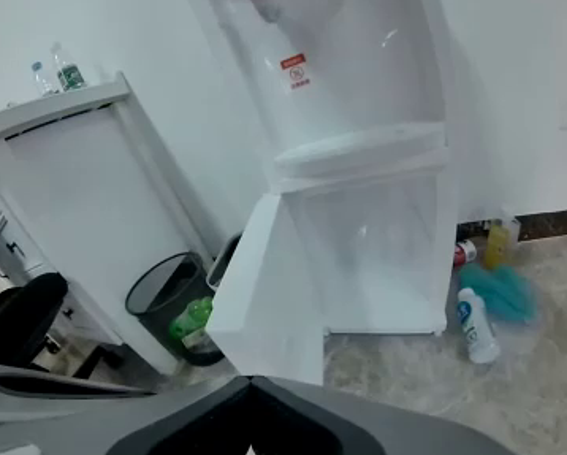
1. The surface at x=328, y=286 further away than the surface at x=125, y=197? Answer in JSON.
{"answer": false}
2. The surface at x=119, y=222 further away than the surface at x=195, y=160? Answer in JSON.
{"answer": false}
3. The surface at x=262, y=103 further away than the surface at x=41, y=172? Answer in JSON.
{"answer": false}
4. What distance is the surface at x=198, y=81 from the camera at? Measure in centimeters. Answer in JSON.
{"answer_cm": 55.2}
